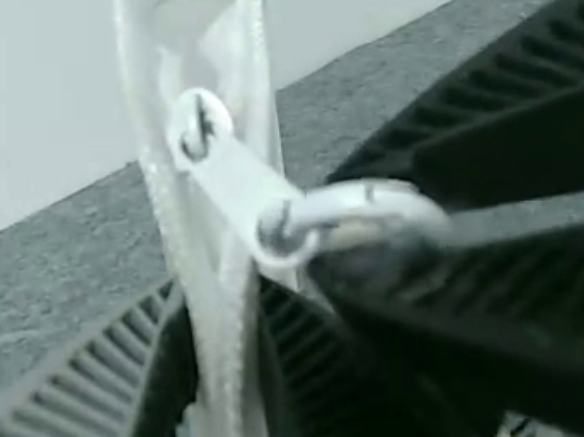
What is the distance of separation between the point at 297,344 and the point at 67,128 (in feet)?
1.353

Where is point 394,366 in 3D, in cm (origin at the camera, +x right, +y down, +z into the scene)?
(1.3, 1.9, 9.9)

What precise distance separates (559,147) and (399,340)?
0.032 m

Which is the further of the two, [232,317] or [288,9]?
[288,9]

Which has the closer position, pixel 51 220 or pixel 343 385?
pixel 343 385

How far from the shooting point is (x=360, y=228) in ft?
0.330

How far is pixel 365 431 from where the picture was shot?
9.0 centimetres

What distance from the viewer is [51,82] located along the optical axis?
1.550 feet

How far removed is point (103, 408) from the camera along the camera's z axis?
97 millimetres

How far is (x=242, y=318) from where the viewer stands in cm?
12.3

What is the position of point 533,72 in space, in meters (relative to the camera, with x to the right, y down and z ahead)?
(0.029, -0.018, 0.092)

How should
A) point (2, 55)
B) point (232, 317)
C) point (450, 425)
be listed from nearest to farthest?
1. point (450, 425)
2. point (232, 317)
3. point (2, 55)

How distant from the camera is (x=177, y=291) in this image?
4.99 inches

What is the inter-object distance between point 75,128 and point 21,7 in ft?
0.273

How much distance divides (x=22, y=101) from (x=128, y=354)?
15.74 inches

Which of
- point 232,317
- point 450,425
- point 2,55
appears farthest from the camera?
point 2,55

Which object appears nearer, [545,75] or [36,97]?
[545,75]

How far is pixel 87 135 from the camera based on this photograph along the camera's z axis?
1.623ft

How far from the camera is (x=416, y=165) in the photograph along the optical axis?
0.337 ft

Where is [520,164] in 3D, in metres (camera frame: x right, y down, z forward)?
(0.030, -0.007, 0.100)

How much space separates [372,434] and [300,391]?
0.013 m

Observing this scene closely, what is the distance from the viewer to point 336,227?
10.0 centimetres

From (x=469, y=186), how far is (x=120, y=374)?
0.053 m
